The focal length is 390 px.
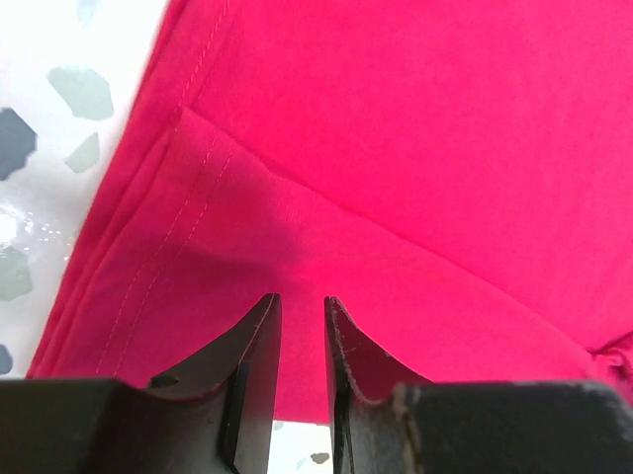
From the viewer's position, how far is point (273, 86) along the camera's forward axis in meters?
0.152

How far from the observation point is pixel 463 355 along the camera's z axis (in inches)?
9.98

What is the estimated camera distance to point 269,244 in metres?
0.166

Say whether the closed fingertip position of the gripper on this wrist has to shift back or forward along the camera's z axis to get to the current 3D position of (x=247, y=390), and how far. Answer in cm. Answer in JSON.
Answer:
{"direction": "back", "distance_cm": 7.2}

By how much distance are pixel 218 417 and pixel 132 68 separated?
4.78 inches

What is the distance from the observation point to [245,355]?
8.8 centimetres

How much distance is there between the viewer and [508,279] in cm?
25.5

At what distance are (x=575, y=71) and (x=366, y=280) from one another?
0.180 m

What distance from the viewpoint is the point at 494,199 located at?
22.9 centimetres

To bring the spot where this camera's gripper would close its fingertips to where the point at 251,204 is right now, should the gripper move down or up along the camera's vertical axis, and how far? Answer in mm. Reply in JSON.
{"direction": "up", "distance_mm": 39}

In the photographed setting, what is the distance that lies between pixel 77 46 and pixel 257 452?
13.1 centimetres

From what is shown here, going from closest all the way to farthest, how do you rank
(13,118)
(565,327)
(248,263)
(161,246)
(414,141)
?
(13,118) < (161,246) < (248,263) < (414,141) < (565,327)

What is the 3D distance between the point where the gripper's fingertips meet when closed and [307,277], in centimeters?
3.4

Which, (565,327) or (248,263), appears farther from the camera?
(565,327)

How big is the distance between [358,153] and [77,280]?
0.410ft

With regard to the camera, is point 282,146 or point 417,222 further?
point 417,222

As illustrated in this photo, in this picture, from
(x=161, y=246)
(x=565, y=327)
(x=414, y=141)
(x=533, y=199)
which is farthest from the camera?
(x=565, y=327)

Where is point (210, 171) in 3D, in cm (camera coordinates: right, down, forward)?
(-4.2, -2.6, 14.5)

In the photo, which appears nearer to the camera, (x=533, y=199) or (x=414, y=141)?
(x=414, y=141)

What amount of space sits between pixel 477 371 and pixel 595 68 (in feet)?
0.687

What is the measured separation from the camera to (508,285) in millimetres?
257

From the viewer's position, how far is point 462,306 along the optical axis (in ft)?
0.777

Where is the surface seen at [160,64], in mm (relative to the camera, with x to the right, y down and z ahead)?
(-55, -59, 129)

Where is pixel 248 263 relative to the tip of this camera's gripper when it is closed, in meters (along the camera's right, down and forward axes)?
(-0.023, -0.015, 0.016)

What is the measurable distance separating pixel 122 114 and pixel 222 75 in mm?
38

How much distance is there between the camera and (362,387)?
6.8 centimetres

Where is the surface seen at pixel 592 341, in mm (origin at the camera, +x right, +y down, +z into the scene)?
(235, 88, 331)
